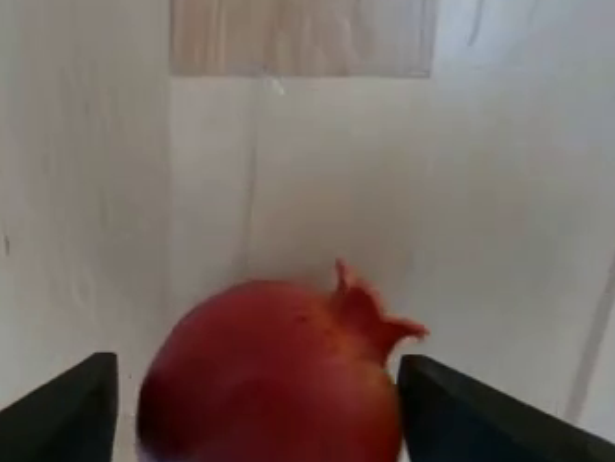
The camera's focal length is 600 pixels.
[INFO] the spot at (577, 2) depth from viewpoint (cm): 10.3
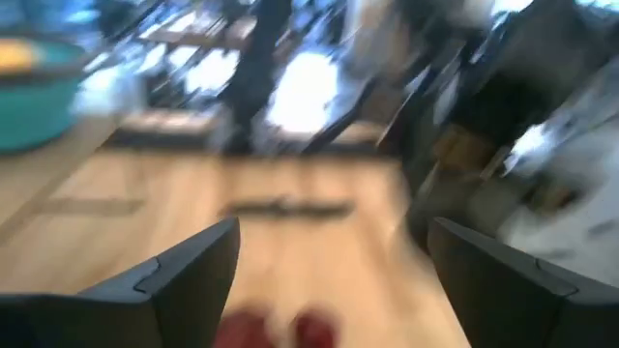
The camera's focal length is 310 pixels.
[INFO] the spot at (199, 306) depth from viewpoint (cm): 7.5
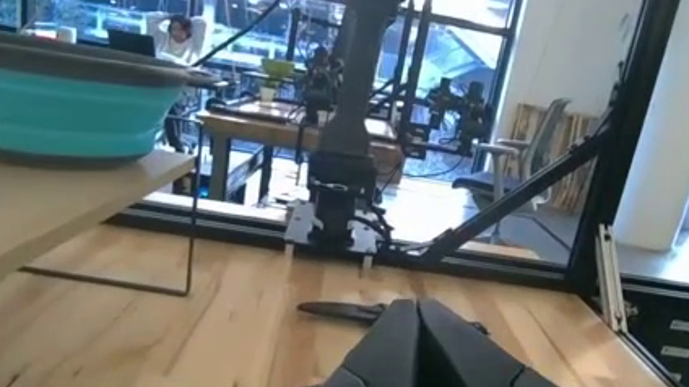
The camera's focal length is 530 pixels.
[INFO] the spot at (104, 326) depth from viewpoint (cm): 47.4
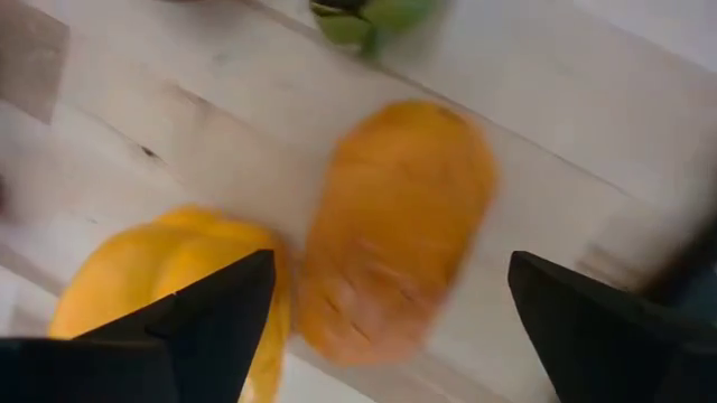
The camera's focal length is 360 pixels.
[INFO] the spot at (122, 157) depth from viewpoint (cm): 16.1
